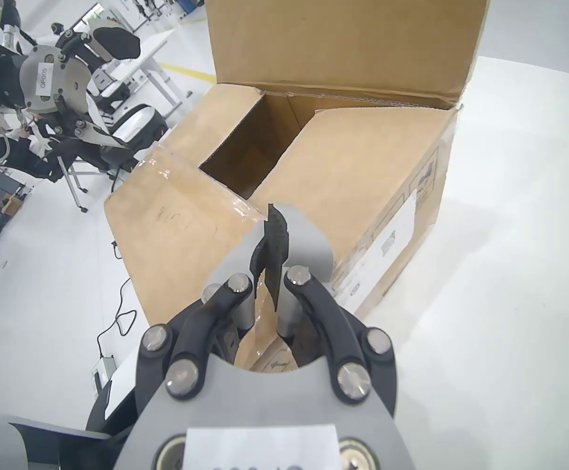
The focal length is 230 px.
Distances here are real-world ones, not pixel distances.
how far the spot at pixel (x=42, y=115) from the spot at pixel (x=446, y=87)
Answer: Going straight from the spot at pixel (x=42, y=115) to the spot at pixel (x=446, y=87) covers 385 mm.
So how far away from us is the spot at pixel (x=54, y=105) in this picture?
Answer: The camera depth at the spot at pixel (x=54, y=105) is 208 mm.
From this vantage point, how far off is the spot at pixel (x=366, y=160)?
Answer: The distance from the camera to the spot at pixel (x=366, y=160) is 156 mm.
Could you estimate how far the spot at pixel (x=35, y=157) is from the camera?
Answer: The distance from the camera to the spot at pixel (x=35, y=157) is 1679 mm.
